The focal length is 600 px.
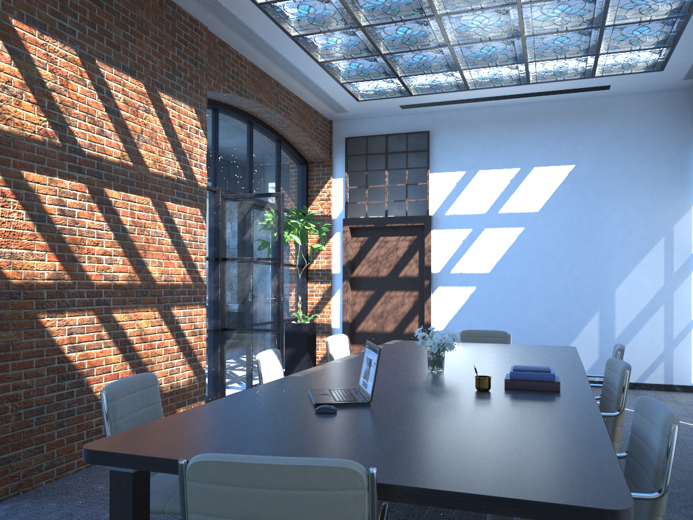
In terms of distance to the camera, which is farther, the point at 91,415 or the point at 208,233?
the point at 208,233

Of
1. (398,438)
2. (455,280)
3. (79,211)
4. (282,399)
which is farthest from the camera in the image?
(455,280)

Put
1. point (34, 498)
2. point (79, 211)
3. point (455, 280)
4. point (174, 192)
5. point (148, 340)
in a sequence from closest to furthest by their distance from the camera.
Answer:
point (34, 498)
point (79, 211)
point (148, 340)
point (174, 192)
point (455, 280)

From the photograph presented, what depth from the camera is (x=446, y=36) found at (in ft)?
20.7

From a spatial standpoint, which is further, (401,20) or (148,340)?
(401,20)

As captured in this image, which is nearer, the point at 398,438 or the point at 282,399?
the point at 398,438

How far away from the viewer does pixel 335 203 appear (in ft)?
31.2

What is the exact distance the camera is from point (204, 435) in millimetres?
2296

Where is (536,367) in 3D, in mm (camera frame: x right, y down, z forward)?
(1076, 476, 3398)

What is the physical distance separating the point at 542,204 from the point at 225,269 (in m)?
4.52

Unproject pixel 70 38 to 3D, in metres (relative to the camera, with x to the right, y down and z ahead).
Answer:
(-2.01, -1.78, 4.35)

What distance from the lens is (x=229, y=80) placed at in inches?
257

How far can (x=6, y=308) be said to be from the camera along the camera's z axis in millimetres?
3851

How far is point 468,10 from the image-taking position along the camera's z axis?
5.71 meters

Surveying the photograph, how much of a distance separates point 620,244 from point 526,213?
131cm

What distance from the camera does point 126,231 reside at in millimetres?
4935

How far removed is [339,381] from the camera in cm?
361

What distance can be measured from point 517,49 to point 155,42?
3854 mm

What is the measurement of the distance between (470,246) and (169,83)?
4961 mm

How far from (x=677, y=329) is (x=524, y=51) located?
4.18 metres

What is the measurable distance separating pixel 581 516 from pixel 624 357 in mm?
7292

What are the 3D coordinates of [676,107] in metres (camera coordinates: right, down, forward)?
(4.37, -2.33, 7.94)

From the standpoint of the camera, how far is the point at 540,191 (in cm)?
850
